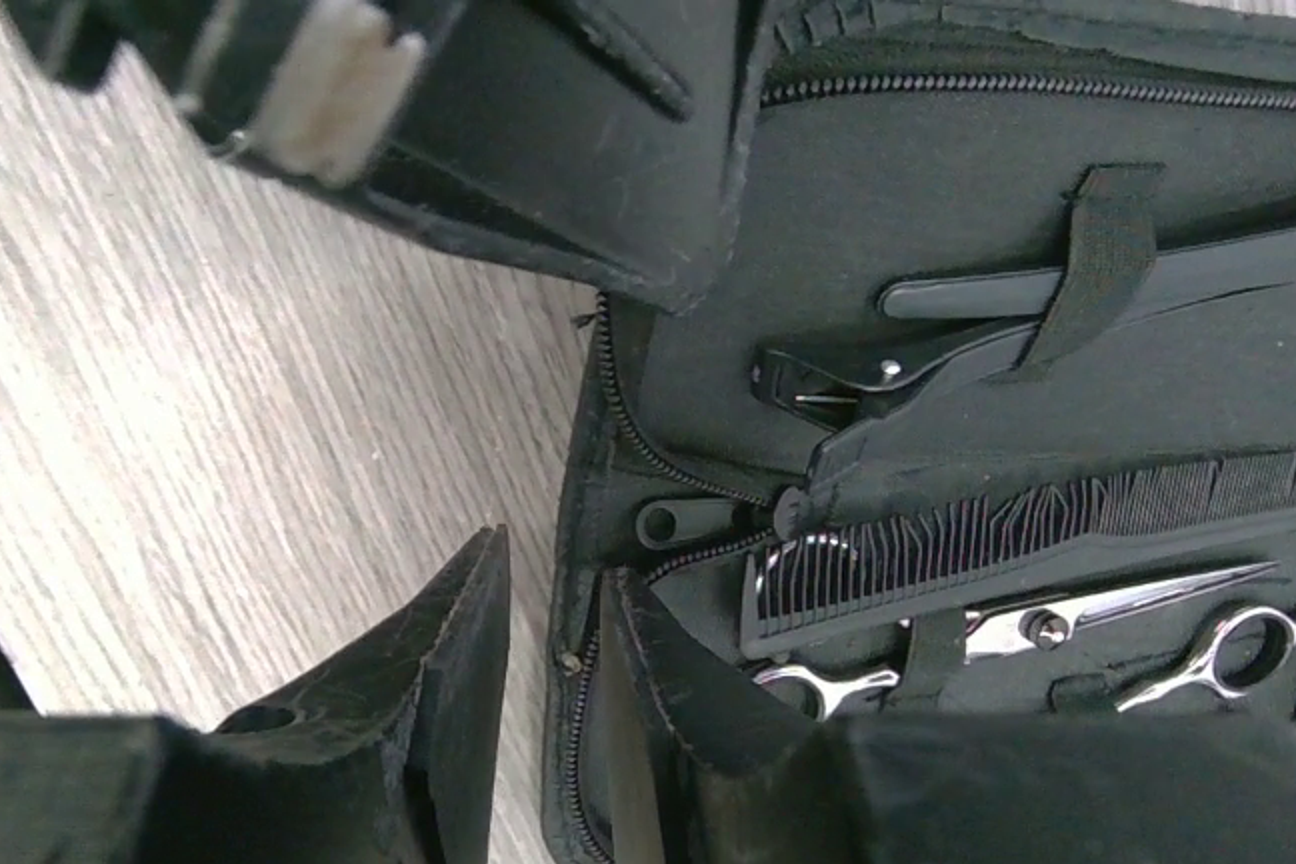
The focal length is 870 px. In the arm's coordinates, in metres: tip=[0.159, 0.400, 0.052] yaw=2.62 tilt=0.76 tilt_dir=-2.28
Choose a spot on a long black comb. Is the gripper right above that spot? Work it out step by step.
Long black comb: at (863, 575)
Spot straight below the gripper: (512, 537)
Error right in the image ~ 0.077 m
Error up in the image ~ -0.009 m
Image right, in the arm's axes = (cos(yaw), sin(yaw)) = (cos(2.62), sin(2.62)) = (-0.867, 0.498)
Image up, in the arm's axes = (-sin(yaw), cos(yaw)) = (-0.498, -0.867)
Move = error right * image right + error up * image up = 0.077 * (-0.867, 0.498) + (-0.009) * (-0.498, -0.867) = (-0.062, 0.046) m
New position = tip + move = (0.159, 0.400) + (-0.062, 0.046) = (0.097, 0.446) m
Distance to move = sqrt((-0.062)**2 + 0.046**2) = 0.077 m
Lined up (within 0.02 m)? 0.077 >= 0.02, so no
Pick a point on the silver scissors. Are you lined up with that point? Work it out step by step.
Silver scissors: at (1287, 629)
Spot straight below the gripper: (512, 537)
Error right in the image ~ 0.193 m
Error up in the image ~ -0.027 m
Image right, in the arm's axes = (cos(yaw), sin(yaw)) = (cos(2.62), sin(2.62)) = (-0.867, 0.498)
Image up, in the arm's axes = (-sin(yaw), cos(yaw)) = (-0.498, -0.867)
Move = error right * image right + error up * image up = 0.193 * (-0.867, 0.498) + (-0.027) * (-0.498, -0.867) = (-0.154, 0.120) m
New position = tip + move = (0.159, 0.400) + (-0.154, 0.120) = (0.005, 0.520) m
Distance to move = sqrt((-0.154)**2 + 0.120**2) = 0.195 m
Lined up (within 0.02 m)? 0.195 >= 0.02, so no
